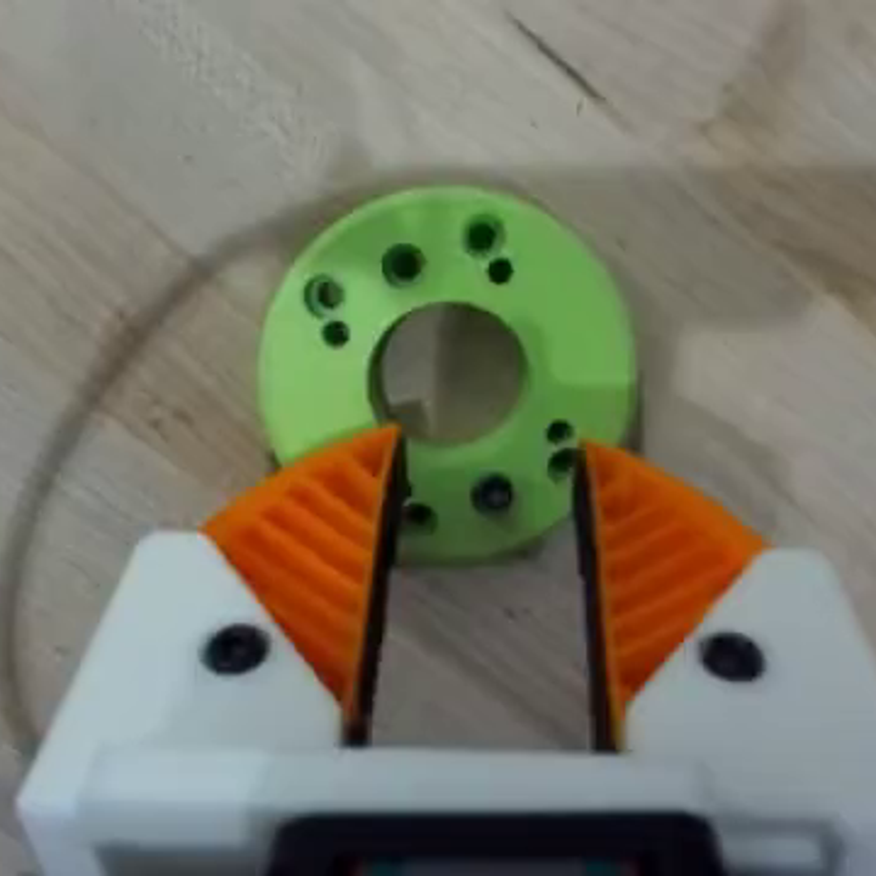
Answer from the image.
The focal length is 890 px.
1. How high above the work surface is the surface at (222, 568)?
4.0 inches.
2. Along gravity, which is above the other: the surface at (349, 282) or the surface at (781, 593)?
The surface at (781, 593).
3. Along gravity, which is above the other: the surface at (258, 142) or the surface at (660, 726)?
The surface at (660, 726).
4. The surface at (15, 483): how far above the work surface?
0.0 inches.
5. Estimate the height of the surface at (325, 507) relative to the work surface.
3.3 inches.
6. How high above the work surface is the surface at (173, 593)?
4.2 inches.
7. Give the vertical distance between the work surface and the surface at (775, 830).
5.6 inches.
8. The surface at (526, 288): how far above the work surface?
0.8 inches.
